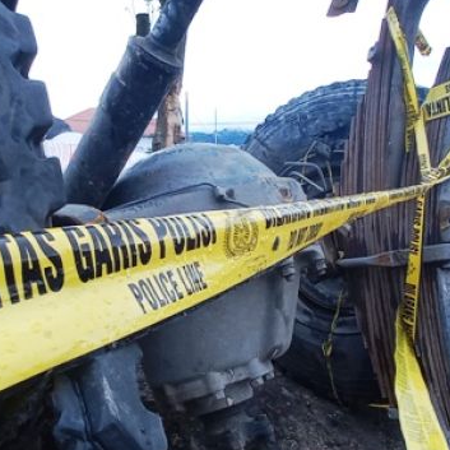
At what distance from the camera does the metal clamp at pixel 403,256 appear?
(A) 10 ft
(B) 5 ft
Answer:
(B)
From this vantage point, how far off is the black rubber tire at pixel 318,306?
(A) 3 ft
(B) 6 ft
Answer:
(B)
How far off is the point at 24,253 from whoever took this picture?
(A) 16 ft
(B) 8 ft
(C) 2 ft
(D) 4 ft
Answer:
(C)
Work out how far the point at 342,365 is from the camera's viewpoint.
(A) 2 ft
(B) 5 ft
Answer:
(B)
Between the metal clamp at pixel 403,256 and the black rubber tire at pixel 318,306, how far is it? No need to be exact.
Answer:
1 ft
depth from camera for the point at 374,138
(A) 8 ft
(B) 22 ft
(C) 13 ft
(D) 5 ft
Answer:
(D)
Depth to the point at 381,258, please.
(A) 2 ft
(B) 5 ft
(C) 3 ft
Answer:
(B)
